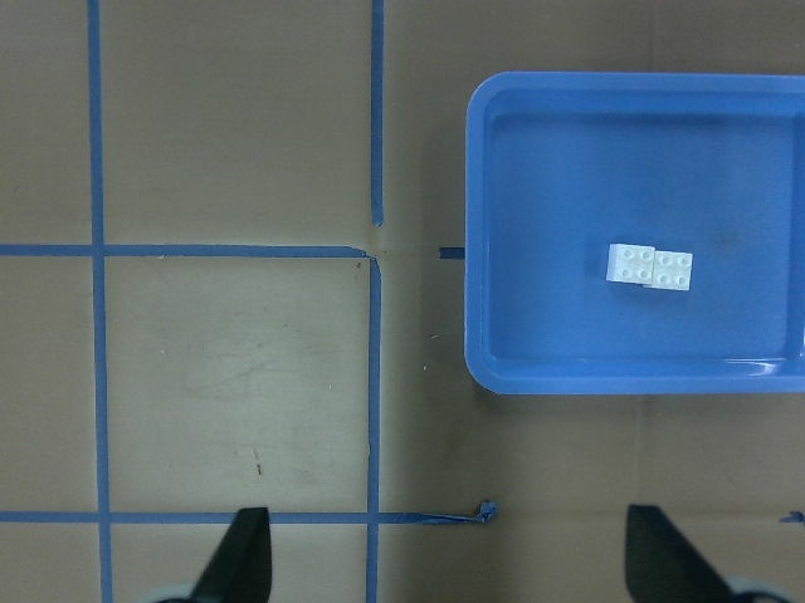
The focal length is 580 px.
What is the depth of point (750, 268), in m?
0.52
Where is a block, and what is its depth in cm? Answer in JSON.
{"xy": [630, 264], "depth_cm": 49.5}
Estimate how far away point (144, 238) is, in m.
0.51
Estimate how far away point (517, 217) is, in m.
0.51
